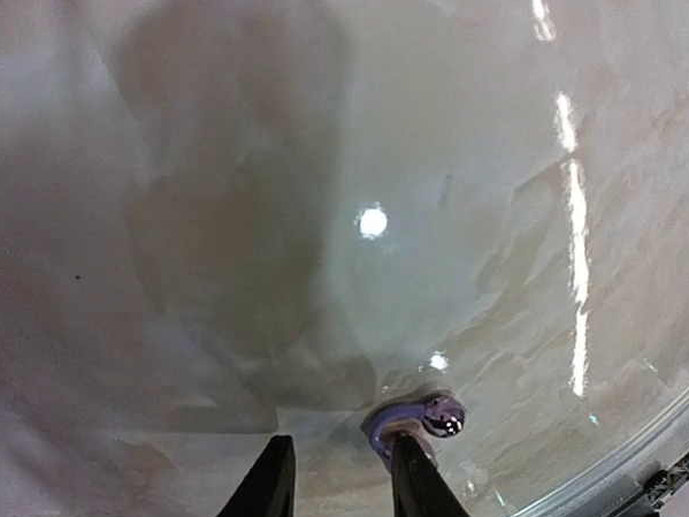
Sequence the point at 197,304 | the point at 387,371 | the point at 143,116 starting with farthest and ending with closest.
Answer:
1. the point at 387,371
2. the point at 197,304
3. the point at 143,116

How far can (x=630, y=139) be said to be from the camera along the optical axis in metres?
0.080

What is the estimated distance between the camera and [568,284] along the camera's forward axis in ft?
0.329

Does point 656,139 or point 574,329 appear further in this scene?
point 574,329

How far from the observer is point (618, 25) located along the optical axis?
63 mm

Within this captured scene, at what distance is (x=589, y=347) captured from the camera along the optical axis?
0.403 feet

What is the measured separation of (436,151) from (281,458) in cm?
7.5

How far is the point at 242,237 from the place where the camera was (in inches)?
2.72

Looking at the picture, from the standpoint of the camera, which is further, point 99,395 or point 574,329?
point 574,329

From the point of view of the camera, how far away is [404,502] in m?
0.079

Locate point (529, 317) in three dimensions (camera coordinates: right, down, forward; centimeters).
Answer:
(5.3, 1.7, 10.3)

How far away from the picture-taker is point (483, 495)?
6.94 inches

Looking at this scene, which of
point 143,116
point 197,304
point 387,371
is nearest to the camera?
point 143,116

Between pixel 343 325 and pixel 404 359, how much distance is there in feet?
0.073

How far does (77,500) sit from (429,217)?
15.6 cm

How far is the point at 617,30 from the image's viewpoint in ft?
0.208

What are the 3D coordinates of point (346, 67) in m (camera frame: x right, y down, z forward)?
(0.000, -0.031, 0.058)

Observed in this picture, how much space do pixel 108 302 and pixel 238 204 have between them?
0.034 meters

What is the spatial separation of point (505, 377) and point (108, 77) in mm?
129

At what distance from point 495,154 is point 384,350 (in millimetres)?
52

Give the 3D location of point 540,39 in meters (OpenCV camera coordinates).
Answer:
(0.038, -0.043, 0.062)

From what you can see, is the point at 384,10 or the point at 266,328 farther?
the point at 266,328

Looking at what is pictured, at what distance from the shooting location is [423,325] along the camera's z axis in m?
0.092
